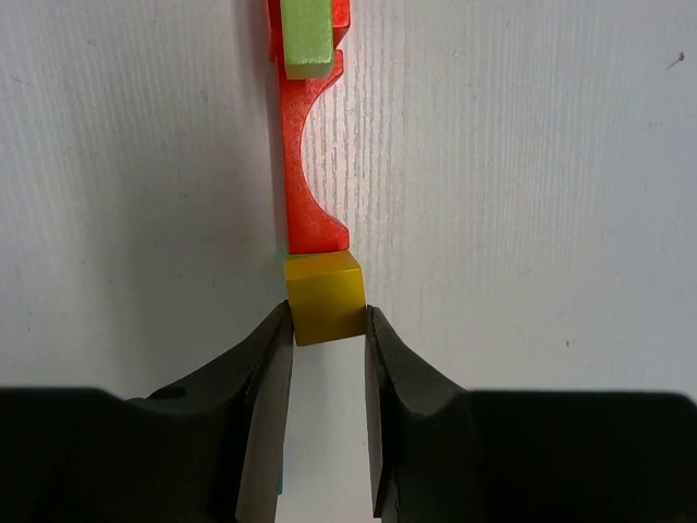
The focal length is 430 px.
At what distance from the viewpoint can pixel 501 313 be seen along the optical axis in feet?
0.732

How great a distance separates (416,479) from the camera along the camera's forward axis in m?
0.057

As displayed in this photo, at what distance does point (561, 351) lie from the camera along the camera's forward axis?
9.31 inches

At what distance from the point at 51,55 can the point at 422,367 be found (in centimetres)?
17.6

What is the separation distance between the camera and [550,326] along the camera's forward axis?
231 millimetres

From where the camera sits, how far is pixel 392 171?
0.635 feet

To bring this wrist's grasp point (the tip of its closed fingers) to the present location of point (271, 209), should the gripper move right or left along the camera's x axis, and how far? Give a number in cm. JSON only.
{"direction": "left", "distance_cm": 2.8}

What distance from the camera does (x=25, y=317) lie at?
18.1cm

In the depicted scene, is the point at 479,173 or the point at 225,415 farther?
the point at 479,173

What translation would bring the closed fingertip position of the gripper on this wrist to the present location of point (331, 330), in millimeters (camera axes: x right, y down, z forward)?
(1, 5, -5)

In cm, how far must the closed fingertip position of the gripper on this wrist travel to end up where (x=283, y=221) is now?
6.0

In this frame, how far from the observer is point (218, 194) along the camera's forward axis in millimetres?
182

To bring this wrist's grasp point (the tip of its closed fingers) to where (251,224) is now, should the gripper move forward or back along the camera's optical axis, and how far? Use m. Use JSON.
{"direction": "forward", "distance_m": 0.039}

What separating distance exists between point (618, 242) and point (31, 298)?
283mm

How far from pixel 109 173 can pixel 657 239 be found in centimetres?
27.1

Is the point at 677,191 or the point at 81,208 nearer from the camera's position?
the point at 81,208

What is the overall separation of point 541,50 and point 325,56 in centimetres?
13.2

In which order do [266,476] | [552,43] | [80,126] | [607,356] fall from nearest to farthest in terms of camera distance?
[266,476], [80,126], [552,43], [607,356]

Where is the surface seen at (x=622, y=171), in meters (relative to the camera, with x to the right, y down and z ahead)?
(0.139, -0.049, 0.214)

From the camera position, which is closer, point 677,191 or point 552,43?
point 552,43

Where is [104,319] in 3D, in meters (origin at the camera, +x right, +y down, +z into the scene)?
(-0.108, 0.023, 0.187)

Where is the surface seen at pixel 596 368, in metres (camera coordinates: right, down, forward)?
(0.143, 0.058, 0.244)

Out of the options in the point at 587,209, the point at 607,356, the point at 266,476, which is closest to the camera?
the point at 266,476

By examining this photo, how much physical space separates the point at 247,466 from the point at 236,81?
0.150m

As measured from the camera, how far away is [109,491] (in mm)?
38

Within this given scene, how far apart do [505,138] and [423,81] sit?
0.048m

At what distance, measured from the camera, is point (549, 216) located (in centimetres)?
21.3
